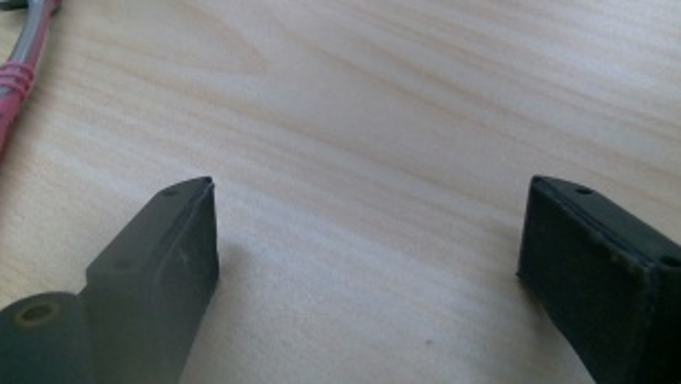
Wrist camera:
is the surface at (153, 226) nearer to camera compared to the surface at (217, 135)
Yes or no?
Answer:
yes
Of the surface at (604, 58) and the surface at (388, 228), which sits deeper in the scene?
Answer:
surface at (604, 58)
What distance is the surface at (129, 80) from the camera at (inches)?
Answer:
5.2
